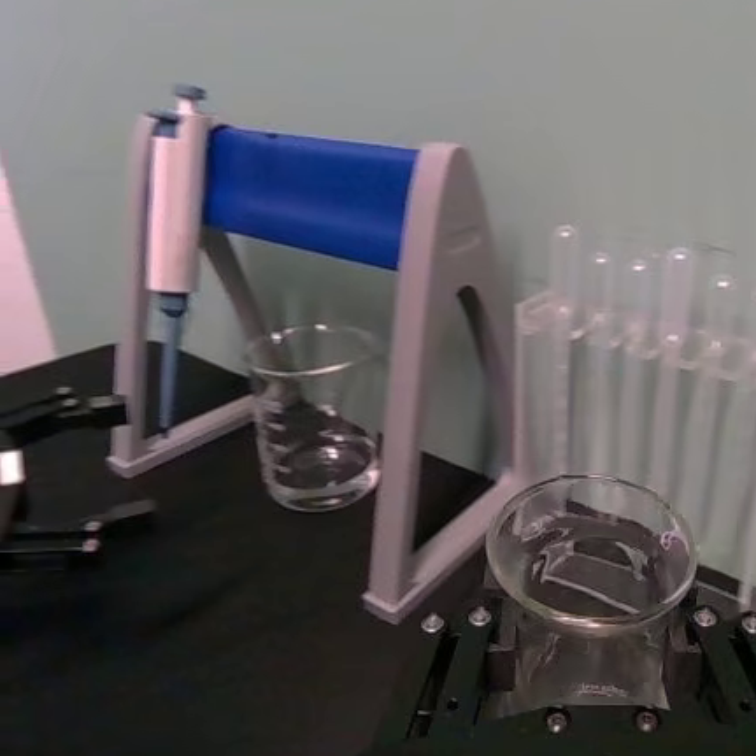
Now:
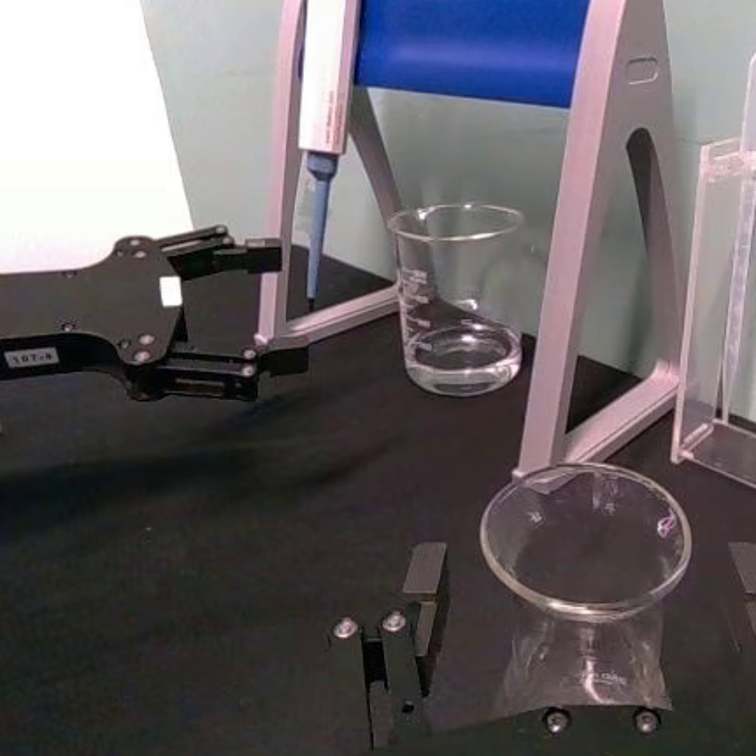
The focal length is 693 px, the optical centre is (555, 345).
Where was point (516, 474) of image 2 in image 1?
[367, 599]
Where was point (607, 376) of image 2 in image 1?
[461, 481]
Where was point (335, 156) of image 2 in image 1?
[186, 295]
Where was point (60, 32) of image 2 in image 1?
out of view
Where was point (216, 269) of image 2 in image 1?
[60, 429]
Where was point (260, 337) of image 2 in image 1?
[114, 461]
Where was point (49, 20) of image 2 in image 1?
out of view
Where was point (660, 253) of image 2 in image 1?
[496, 380]
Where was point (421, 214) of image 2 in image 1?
[278, 338]
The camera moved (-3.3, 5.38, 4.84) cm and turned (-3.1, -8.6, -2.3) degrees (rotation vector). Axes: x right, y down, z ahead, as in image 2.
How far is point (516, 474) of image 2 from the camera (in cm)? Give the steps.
In image 1: (367, 599)
Lens distortion: small
Corrected for the turn = (367, 599) rotated by (3.1, 8.6, 2.3) degrees = (469, 545)
Shift in y = 545 - 474 = 71 px
Pixels from centre = 545 - 345 = 200 px
Depth = (focal length × move down - pixels from centre × move ahead) / shift = (693 × 5.38 - 200 × 4.84) / 71 = (3728.34 - 968) / 71 = 2760.34 / 71 = 38.9 cm
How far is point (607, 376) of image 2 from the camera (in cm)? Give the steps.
In image 1: (461, 481)
Lens distortion: small
Corrected for the turn = (461, 481) rotated by (3.1, 8.6, 2.3) degrees = (561, 440)
Shift in y = 440 - 376 = 64 px
Pixels from centre = 440 - 345 = 95 px
Depth = (focal length × move down - pixels from centre × move ahead) / shift = (693 × 5.38 - 95 × 4.84) / 64 = (3728.34 - 459.8) / 64 = 3268.54 / 64 = 51.1 cm
